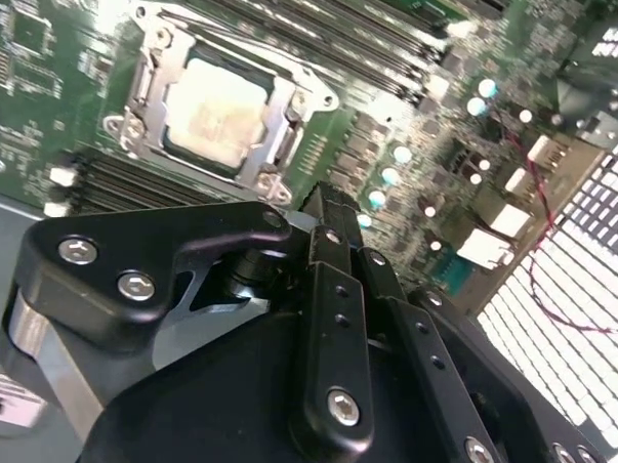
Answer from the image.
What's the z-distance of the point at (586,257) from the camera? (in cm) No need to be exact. Roughly 17 centimetres from the viewpoint.
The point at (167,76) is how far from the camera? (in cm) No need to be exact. Estimated at 19 centimetres.
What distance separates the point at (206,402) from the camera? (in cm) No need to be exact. 6 centimetres, roughly.
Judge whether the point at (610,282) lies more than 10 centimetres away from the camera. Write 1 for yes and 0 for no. 1
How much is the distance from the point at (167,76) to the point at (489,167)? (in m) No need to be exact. Just about 0.17 metres.
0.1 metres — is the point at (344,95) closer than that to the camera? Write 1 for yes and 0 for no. 0
